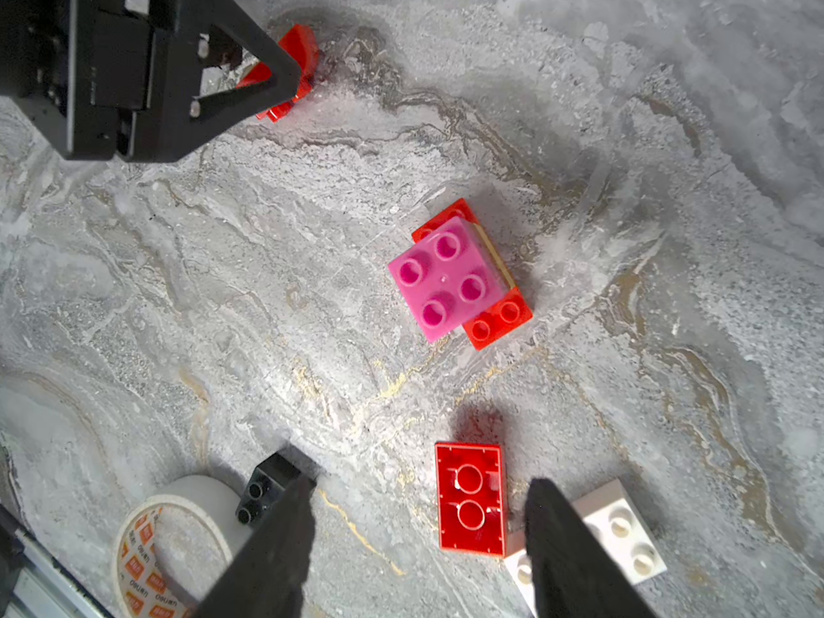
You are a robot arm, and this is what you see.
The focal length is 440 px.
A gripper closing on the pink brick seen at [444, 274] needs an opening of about 3.4 centimetres.
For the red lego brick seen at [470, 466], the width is 3.1 centimetres.
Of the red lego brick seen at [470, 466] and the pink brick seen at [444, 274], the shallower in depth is the pink brick.
